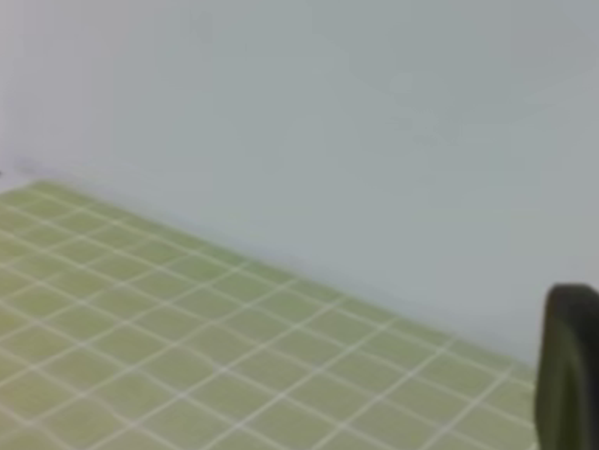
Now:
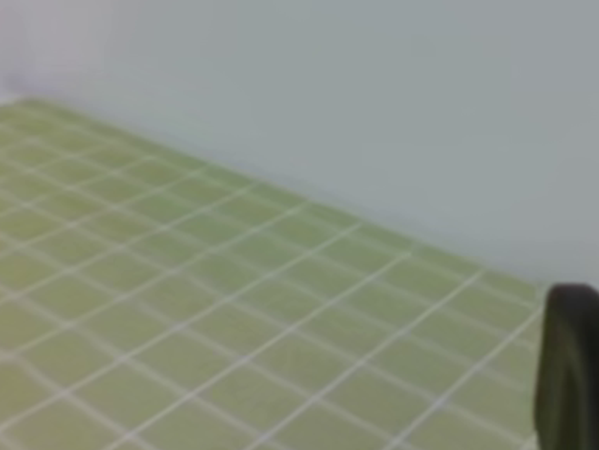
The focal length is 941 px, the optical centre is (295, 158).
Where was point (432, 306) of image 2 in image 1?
[407, 374]
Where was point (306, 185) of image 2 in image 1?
[295, 262]
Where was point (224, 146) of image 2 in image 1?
[220, 226]
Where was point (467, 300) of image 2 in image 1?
[439, 368]
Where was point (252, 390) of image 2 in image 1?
out of view
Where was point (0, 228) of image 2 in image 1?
[18, 306]
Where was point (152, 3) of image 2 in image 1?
[155, 97]
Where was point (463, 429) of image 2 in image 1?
out of view
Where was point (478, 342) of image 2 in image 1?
[447, 406]
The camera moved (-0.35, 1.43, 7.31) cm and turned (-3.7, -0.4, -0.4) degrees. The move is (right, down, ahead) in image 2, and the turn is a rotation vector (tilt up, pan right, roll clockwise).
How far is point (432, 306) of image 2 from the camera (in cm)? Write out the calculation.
Same point in image 1: (407, 374)
Lens distortion: small
Corrected for the turn = (407, 374) rotated by (3.7, 0.4, 0.4) degrees = (411, 312)
Disparity in x = 411 - 432 = -21 px
Pixels from centre = 411 - 295 = 116 px
Depth = (focal length * move right - pixels from centre * move ahead) / disparity = (941 * (-0.35) - 116 * 7.31) / (-21) = (-329.35 - 847.96) / (-21) = -1177.31 / (-21) = 56.1 cm
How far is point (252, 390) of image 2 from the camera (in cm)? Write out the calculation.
Same point in image 1: out of view, so can't triangulate
Depth by eye: about 46.8 cm
